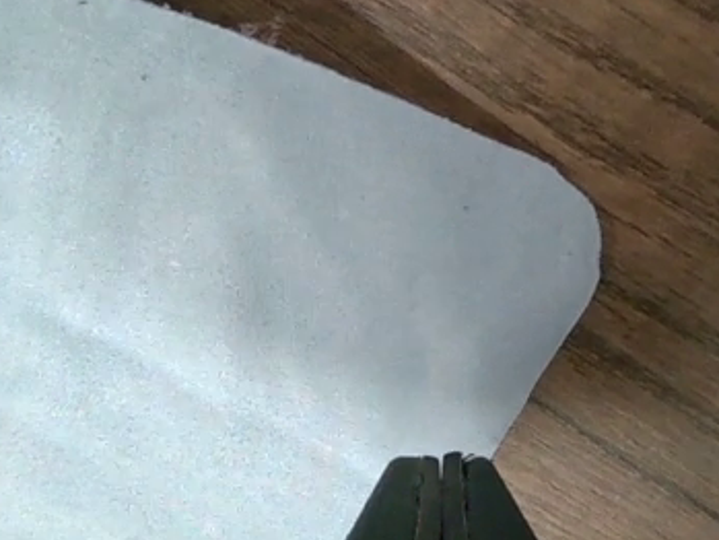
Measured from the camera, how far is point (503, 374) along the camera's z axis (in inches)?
4.33

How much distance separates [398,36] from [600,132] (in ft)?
0.091

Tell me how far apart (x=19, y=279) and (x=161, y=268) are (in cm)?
2.3

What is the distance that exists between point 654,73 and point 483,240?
0.098 ft

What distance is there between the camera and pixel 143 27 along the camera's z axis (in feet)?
0.347

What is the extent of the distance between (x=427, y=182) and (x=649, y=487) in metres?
0.053

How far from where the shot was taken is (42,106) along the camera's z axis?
0.370 feet

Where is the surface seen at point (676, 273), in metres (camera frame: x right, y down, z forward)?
(0.041, 0.000, 0.100)

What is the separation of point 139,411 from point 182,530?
2.1cm

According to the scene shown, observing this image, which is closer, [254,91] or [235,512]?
[254,91]

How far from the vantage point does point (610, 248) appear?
101 millimetres

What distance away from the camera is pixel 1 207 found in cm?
11.9

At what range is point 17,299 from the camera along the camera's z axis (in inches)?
4.89

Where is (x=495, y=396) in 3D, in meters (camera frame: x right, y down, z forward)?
(0.019, 0.017, 0.111)

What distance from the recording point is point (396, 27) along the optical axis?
98mm

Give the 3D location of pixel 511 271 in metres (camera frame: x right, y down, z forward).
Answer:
(0.020, 0.000, 0.105)

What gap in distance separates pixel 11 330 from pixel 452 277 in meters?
0.068

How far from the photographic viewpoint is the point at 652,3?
90 mm

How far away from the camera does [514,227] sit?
4.05 inches
